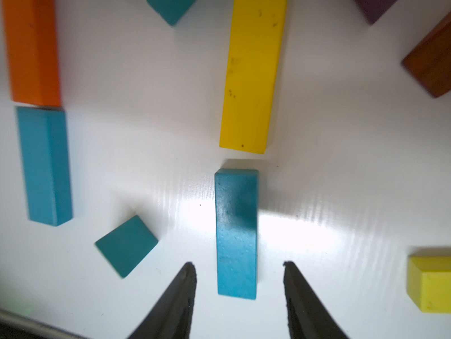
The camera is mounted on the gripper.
1. what move, relative to the hand itself, reaches the yellow bar @ (258, 15)
right by 0.011 meters, up by 0.111 meters, forward by 0.071 meters
2. How far forward, along the gripper's axis, is the teal bar @ (42, 124) from the tips of the jaws?
0.080 meters
3. Is the gripper to the left of the teal bar @ (42, 124) in the image? Yes or no?
no
